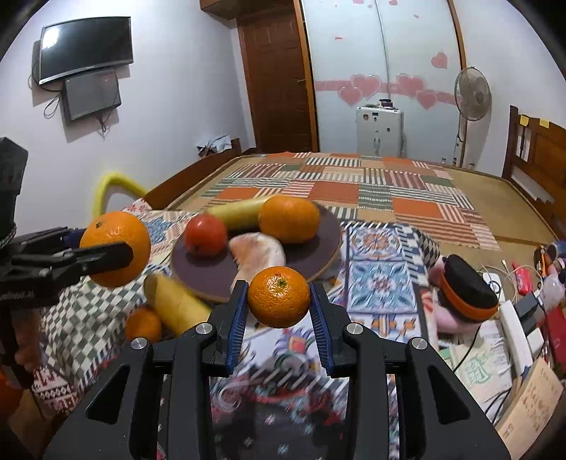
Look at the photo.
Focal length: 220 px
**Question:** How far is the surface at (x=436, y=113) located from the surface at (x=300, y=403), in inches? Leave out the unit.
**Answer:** 88

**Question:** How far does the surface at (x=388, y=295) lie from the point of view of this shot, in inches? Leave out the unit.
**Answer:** 7

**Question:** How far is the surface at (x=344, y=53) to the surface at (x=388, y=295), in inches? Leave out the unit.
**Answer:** 83

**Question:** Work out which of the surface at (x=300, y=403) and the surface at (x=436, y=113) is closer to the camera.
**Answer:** surface at (x=300, y=403)

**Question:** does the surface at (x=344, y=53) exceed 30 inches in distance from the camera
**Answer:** Yes.

